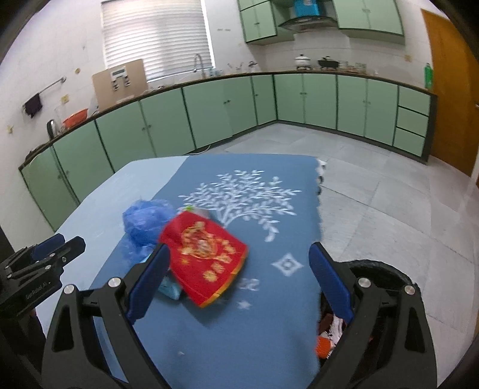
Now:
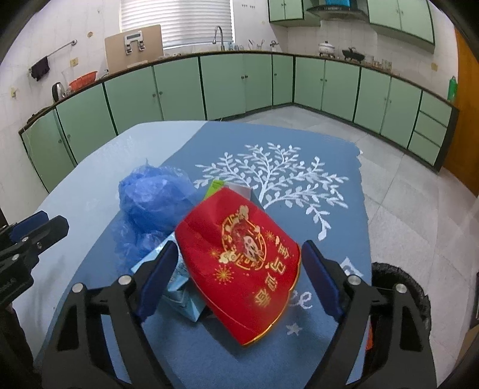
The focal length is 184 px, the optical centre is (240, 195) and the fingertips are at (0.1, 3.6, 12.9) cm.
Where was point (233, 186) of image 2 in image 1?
[197, 209]
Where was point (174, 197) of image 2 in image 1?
[160, 221]
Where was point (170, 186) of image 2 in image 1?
[157, 213]
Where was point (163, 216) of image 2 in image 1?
[153, 233]
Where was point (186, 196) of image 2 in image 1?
[168, 219]
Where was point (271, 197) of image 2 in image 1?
[233, 214]
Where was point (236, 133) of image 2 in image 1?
[211, 164]
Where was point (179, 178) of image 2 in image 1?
[164, 207]
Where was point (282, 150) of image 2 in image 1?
[247, 175]
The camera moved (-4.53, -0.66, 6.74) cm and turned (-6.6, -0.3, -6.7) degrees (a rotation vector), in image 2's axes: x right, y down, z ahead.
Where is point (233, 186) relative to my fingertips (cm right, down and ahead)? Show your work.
In image 1: (197, 209)
Lens distortion: small
With the camera's turn undone = (197, 209) rotated by (6.6, 0.3, 6.7) degrees = (198, 183)
Disparity in x = 198 - 233 = -35 px
Pixels from centre = 198 - 240 = -42 px
Depth = (focal length × move right - pixels from centre × move ahead) / disparity = (184 × (-4.53) - (-42) × 6.74) / (-35) = (-833.52 - (-283.08)) / (-35) = -550.44 / (-35) = 15.7 cm
Right of the camera = (x - centre x) × depth / focal length = (233 - 240) × 15.7 / 184 = -0.6 cm
Down from the camera = (y - centre y) × depth / focal length = (186 - 195) × 15.7 / 184 = -0.8 cm
Offset = (right, down, depth) - fingertips = (-0.6, -0.8, 15.7) - (0.1, 3.6, 12.9) = (-0.7, -4.4, 2.8) cm
Would the fingertips close on that exact spot? no
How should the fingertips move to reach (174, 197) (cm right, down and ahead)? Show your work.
In image 1: (160, 221)
Lens distortion: too large to triangulate
Estimated depth ≈ 14.2 cm
Right of the camera ≈ -5.4 cm
Down from the camera ≈ 0.2 cm
Offset = (right, down, depth) - fingertips = (-5.4, 0.2, 14.2) - (0.1, 3.6, 12.9) = (-5.5, -3.4, 1.3) cm
Would the fingertips close on that exact spot? no
